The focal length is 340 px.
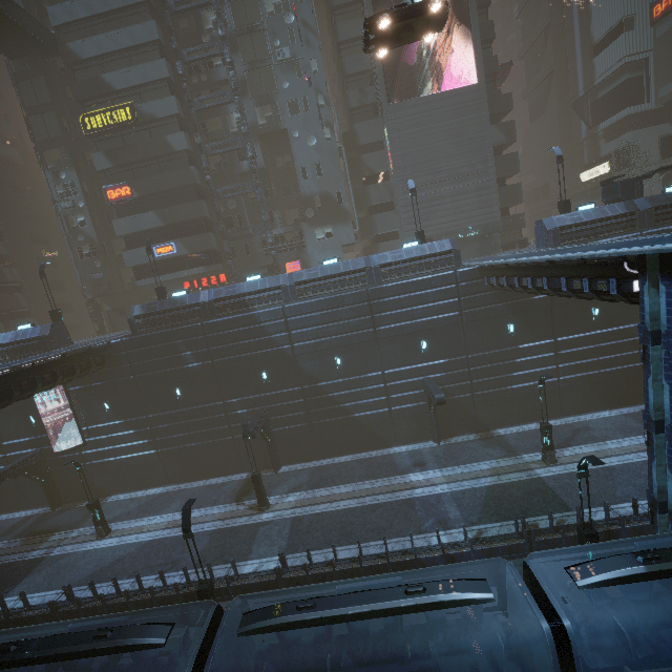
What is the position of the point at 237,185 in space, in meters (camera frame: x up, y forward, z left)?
(14.46, 32.25, 9.42)

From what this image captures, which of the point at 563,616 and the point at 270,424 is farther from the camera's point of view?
the point at 270,424

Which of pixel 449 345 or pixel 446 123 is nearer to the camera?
pixel 449 345

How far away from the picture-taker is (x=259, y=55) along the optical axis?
105ft

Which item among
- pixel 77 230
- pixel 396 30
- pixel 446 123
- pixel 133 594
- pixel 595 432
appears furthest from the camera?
pixel 77 230

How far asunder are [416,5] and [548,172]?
159 ft

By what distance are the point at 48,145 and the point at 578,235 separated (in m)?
46.5

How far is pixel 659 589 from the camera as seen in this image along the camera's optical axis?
39.5 feet

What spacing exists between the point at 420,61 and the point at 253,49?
1085 inches

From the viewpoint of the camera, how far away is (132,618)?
50.1 ft

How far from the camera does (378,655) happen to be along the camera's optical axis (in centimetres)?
895

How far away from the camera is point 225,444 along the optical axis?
2539cm

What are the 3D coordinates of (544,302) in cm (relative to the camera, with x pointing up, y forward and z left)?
(224, 2272, -1409)

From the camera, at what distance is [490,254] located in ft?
109

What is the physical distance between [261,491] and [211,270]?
21326 mm

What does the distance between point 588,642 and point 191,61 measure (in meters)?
43.9

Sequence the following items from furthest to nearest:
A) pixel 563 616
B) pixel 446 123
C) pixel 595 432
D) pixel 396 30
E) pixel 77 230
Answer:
pixel 77 230 → pixel 446 123 → pixel 595 432 → pixel 396 30 → pixel 563 616

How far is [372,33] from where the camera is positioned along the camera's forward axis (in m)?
17.0

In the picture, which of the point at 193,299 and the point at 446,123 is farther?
the point at 446,123

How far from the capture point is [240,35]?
31.6 metres

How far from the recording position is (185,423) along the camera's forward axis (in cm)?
2519

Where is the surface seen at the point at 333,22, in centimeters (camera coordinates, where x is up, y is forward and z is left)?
(3186, 3416, 27)

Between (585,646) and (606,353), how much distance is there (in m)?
20.5
